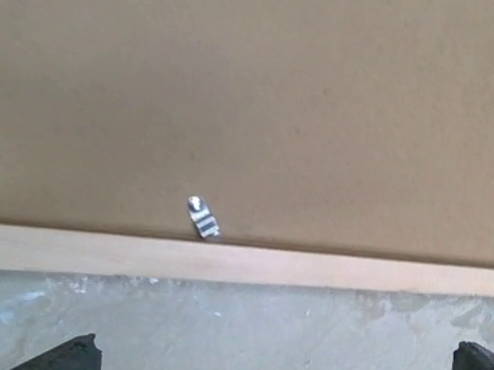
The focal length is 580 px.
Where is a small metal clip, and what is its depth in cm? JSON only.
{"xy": [201, 215], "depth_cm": 23.2}
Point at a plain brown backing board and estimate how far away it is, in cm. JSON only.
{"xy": [404, 86], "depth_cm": 26.1}
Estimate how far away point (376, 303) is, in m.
0.29
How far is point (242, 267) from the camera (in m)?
0.24
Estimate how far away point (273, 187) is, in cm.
24.4
